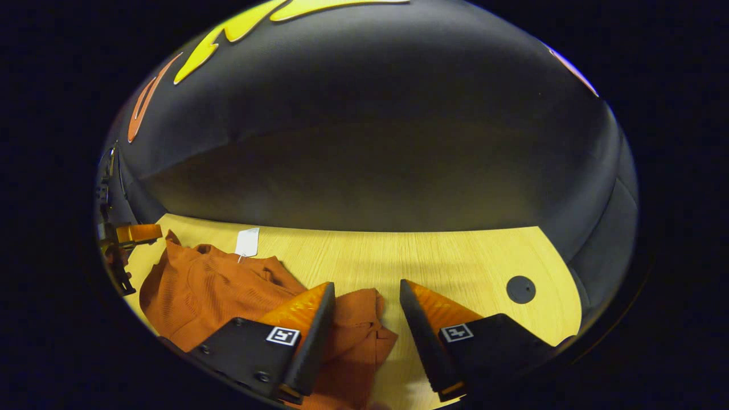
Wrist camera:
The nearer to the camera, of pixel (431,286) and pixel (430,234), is pixel (431,286).
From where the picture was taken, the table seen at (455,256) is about 0.255 meters away.
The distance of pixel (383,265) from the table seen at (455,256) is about 0.117 meters.
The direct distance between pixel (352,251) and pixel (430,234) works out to 0.139 meters.
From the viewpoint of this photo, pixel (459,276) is 0.223 meters away.
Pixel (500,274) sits 0.209 meters from the camera.
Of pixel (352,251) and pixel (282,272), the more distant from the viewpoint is pixel (352,251).
